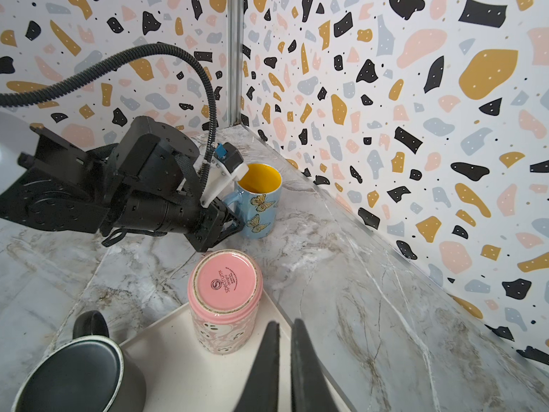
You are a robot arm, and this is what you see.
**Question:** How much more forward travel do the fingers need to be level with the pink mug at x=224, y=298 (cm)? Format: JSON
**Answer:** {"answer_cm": 13.1}

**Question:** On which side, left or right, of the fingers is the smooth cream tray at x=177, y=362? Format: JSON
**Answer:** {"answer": "left"}

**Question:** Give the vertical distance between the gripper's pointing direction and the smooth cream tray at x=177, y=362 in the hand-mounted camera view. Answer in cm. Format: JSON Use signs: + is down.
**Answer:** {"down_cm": 23.9}

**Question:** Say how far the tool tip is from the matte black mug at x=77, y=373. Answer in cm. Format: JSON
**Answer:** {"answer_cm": 25.2}

